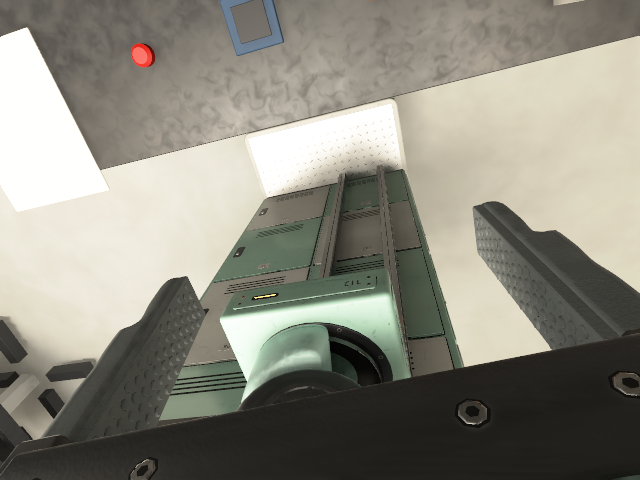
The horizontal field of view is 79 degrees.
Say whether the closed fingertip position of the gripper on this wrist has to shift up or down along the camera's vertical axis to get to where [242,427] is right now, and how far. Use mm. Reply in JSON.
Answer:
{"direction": "down", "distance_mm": 21}

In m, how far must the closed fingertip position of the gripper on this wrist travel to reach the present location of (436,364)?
0.488

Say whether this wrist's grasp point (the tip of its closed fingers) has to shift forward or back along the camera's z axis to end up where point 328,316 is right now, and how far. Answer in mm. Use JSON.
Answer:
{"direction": "forward", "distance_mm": 215}

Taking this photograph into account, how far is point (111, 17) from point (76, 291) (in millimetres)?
1763

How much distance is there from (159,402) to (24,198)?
112.4 centimetres

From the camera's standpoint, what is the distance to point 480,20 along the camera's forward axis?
71.7cm

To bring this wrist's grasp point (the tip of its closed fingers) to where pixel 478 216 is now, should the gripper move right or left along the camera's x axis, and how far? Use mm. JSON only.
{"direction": "right", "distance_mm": 51}

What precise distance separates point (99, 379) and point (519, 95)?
1.668m

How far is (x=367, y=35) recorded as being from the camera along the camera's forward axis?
747 millimetres

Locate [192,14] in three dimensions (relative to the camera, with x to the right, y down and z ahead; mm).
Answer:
(-248, -439, 762)

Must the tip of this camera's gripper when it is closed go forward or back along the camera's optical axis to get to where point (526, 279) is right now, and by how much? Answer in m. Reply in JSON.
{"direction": "back", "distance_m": 0.047}

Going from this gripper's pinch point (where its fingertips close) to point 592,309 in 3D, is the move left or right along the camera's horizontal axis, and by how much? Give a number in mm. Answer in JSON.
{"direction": "right", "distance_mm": 54}

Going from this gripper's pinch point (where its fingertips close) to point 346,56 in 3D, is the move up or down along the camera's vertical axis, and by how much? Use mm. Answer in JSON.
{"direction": "up", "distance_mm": 369}

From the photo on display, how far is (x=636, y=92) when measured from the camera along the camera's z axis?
140.8 cm

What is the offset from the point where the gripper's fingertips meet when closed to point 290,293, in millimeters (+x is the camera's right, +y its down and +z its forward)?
(-33, 44, 237)

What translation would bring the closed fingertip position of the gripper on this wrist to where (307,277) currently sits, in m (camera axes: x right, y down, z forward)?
(-0.033, 0.078, 0.755)

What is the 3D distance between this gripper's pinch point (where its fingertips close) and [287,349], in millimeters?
215

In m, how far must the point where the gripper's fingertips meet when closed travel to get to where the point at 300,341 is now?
0.215

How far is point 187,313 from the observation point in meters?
0.148

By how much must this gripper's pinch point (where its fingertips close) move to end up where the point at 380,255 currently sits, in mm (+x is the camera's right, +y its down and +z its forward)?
(136, 27, 753)
